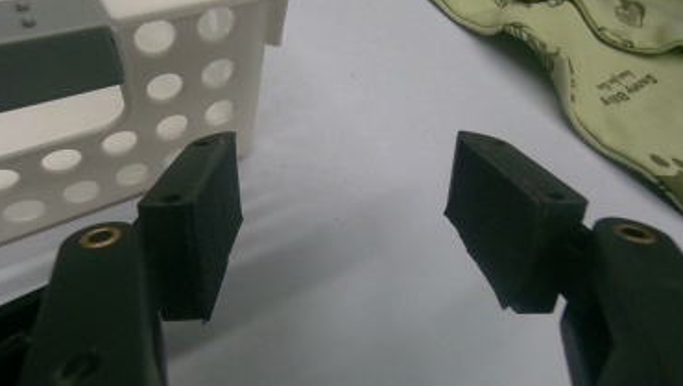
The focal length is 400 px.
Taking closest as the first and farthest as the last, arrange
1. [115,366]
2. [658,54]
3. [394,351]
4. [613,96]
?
[115,366]
[394,351]
[613,96]
[658,54]

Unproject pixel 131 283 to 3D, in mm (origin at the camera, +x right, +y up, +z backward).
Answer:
(-32, -14, -60)

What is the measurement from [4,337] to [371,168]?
4.77 inches

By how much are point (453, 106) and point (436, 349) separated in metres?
0.11

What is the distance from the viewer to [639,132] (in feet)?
0.66

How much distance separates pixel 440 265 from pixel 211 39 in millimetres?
101

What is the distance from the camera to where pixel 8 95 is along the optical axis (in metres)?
0.06

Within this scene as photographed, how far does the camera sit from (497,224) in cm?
8.9

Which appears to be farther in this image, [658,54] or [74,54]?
[658,54]

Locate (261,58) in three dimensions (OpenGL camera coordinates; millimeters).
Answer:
(-22, 37, -109)

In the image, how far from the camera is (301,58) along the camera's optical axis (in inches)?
7.33

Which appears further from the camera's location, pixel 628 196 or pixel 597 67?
pixel 597 67

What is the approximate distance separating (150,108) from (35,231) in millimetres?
56

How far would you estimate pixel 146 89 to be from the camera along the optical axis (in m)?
0.09

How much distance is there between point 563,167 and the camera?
0.599 ft

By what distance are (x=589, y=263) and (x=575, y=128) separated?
6.08 inches

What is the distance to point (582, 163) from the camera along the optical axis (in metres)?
0.19

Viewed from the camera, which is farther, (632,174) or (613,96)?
(613,96)

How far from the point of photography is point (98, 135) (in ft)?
0.32

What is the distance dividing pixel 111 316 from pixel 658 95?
10.86 inches

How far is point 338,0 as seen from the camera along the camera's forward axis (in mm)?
220

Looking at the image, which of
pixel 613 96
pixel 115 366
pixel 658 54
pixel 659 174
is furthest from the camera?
pixel 658 54

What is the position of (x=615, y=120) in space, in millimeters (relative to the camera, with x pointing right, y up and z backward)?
(137, 36, -204)
